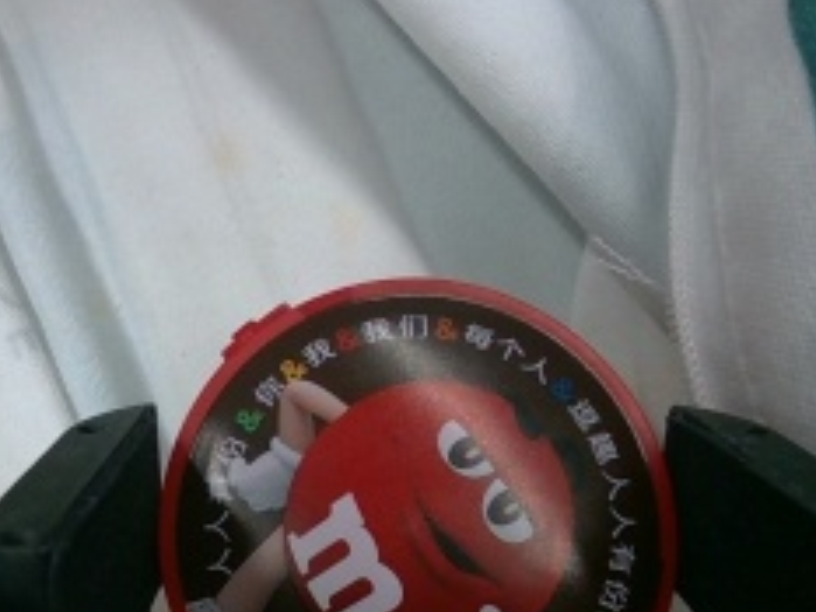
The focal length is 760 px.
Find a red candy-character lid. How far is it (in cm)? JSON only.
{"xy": [418, 512], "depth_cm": 9.2}
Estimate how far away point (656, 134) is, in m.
0.12
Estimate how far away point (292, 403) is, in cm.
9.6
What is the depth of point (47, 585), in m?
0.06
